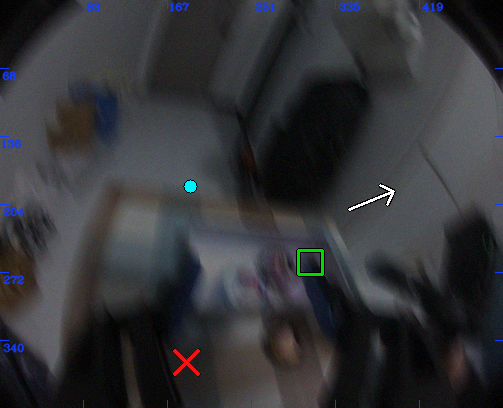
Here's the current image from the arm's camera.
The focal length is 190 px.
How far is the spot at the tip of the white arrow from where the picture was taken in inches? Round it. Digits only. 15
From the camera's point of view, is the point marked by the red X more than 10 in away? no
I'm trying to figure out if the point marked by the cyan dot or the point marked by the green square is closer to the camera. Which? point marked by the green square
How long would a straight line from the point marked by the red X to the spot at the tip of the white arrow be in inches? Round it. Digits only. 21
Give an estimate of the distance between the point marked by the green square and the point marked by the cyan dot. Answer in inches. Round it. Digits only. 37
